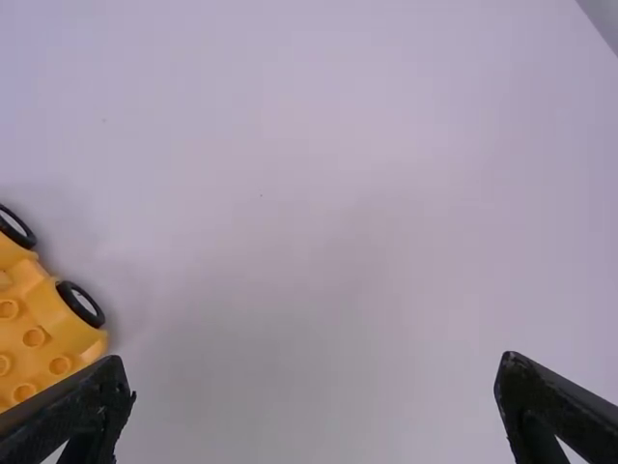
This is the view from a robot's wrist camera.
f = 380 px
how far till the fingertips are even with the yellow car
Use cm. It's 5.3 cm.
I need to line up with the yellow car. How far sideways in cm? 10.9 cm left, more or less.
